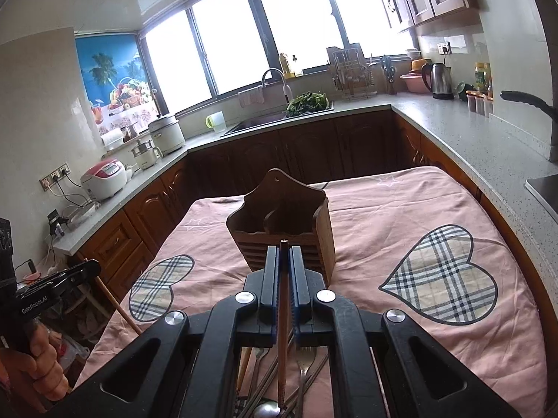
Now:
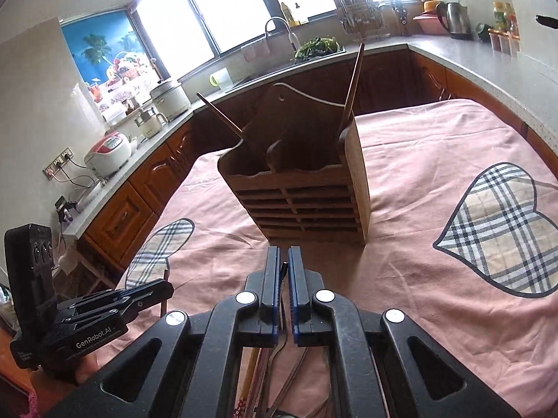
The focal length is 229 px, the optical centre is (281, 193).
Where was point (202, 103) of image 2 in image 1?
[197, 144]
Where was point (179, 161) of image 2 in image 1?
[170, 196]
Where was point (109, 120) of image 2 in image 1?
[107, 144]
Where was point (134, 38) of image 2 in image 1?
[139, 65]
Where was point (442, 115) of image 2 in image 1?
[406, 183]
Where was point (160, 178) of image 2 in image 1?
[151, 211]
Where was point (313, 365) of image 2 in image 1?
[288, 365]
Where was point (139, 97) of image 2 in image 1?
[136, 126]
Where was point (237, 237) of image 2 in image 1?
[232, 274]
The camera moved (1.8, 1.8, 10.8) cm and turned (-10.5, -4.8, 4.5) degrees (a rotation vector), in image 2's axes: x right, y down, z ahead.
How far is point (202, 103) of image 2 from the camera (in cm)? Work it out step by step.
In image 1: (197, 144)
Lens distortion: too large to triangulate
Estimated depth ≈ 151.3 cm
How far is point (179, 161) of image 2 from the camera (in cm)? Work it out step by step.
In image 1: (170, 196)
Lens distortion: too large to triangulate
Estimated depth ≈ 130.6 cm
